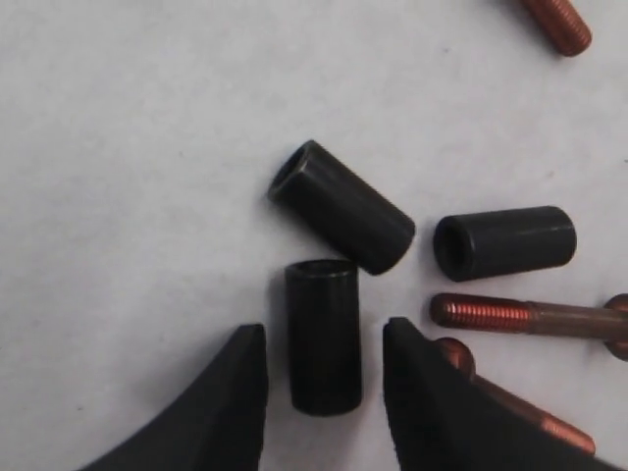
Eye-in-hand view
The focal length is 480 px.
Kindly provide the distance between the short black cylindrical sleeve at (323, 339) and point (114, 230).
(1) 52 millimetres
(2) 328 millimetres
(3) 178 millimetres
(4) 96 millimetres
1

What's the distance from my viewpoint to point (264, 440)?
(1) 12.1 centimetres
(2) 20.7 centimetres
1

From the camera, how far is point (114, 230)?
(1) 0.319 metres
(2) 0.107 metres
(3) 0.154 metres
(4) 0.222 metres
2

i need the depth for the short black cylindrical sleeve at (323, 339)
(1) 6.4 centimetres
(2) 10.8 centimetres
2

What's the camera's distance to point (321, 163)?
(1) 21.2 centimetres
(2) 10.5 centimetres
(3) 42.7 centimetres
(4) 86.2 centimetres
2

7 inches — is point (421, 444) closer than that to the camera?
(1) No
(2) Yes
2

